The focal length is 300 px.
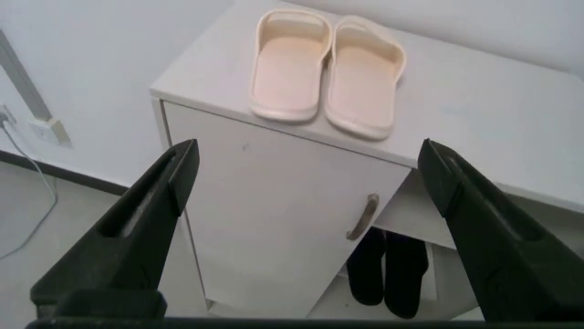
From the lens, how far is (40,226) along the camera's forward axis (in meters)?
0.885

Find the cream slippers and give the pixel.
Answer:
(358,84)

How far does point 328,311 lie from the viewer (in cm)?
73.7

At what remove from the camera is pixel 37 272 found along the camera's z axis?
81.5 centimetres

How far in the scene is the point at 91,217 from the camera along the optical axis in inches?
33.48
